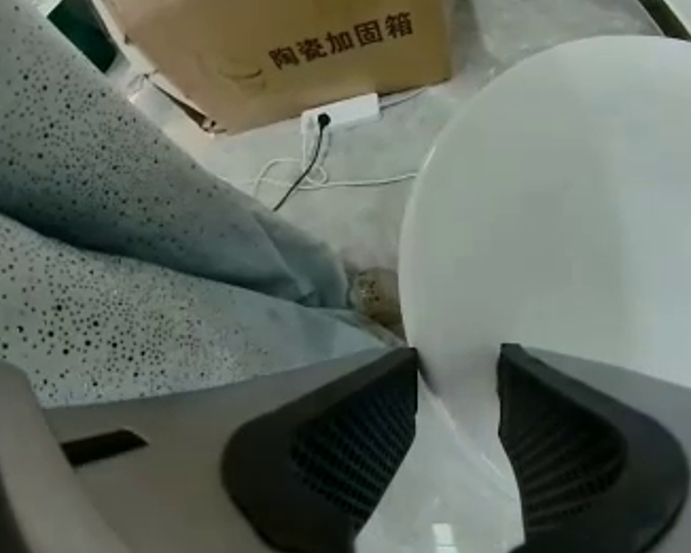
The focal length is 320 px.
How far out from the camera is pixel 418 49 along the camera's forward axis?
2.052ft

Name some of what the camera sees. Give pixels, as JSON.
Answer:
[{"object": "lid", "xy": [668, 219]}]

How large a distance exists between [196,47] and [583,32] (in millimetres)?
1104

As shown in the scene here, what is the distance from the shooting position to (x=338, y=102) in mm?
806

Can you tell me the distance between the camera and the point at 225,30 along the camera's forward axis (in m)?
0.602

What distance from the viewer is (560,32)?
24.68 inches

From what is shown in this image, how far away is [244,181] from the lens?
0.888 m

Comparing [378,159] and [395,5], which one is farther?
[378,159]

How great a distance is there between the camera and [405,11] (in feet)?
1.738

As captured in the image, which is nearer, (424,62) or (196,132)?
(424,62)

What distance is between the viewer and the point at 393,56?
2.137ft

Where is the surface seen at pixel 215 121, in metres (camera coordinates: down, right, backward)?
(-0.429, -0.411, -0.905)

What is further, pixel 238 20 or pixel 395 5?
pixel 238 20

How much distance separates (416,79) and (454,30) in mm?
288

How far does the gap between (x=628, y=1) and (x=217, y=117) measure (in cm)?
146.5

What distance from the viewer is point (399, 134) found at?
744 mm

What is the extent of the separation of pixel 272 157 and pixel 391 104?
35.8 centimetres

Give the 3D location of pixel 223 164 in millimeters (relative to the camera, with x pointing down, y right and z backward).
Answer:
(-312, -374, -941)
